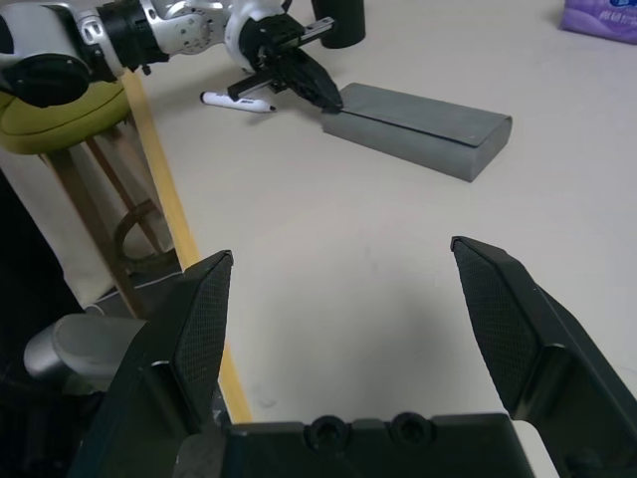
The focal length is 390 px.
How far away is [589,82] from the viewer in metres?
0.346

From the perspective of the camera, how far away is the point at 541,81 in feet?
1.193

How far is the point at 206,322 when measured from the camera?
100 mm

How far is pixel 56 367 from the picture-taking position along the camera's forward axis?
370 millimetres

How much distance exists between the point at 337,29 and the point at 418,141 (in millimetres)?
281

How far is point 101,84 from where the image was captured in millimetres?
817

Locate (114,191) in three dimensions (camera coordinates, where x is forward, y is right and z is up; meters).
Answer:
(1.206, -0.615, 0.149)

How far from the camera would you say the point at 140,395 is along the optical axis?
73 mm

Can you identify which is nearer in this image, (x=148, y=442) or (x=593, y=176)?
(x=148, y=442)

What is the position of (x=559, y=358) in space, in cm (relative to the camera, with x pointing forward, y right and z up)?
(7.7, 4.9, -2.4)

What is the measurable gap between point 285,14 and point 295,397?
0.346 metres

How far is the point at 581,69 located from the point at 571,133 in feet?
0.363

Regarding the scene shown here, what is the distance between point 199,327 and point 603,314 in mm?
207

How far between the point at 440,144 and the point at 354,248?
0.104 meters

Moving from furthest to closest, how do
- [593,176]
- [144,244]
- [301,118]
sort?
[144,244]
[301,118]
[593,176]

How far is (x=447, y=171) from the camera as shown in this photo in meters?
0.298

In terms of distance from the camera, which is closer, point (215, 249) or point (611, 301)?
point (611, 301)

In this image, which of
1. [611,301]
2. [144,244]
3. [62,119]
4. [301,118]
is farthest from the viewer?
[144,244]

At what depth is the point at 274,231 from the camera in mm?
297

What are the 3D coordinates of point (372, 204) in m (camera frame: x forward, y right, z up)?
(0.295, 0.045, 0.026)

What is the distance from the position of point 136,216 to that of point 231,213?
41.74 inches

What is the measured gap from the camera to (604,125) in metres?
0.302

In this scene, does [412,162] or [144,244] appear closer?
[412,162]
